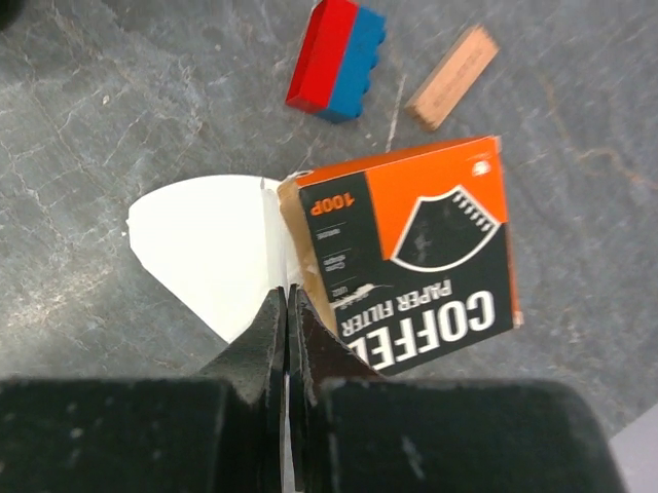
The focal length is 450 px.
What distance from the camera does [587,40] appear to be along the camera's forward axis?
365 mm

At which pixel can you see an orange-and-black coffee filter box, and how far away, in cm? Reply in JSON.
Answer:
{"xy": [409, 252], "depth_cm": 27.4}

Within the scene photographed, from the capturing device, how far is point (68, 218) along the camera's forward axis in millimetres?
253

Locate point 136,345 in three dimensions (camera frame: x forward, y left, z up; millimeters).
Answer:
(279, 126, -64)

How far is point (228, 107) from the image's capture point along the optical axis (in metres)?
0.276

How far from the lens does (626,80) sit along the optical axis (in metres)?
0.385

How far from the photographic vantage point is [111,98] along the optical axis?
251mm

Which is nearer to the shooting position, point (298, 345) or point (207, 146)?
point (298, 345)

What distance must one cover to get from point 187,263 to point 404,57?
0.204m

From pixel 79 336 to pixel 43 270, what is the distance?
46 millimetres

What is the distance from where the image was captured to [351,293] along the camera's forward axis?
26.3cm

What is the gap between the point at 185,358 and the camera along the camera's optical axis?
291mm

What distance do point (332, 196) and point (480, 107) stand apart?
0.160 metres

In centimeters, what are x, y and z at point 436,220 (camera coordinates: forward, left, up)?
(27.6, -6.4, 1.6)

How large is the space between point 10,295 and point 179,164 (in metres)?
0.127

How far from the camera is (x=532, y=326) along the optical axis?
39.3cm

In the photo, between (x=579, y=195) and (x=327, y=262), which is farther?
(x=579, y=195)

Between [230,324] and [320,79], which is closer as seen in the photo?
[320,79]
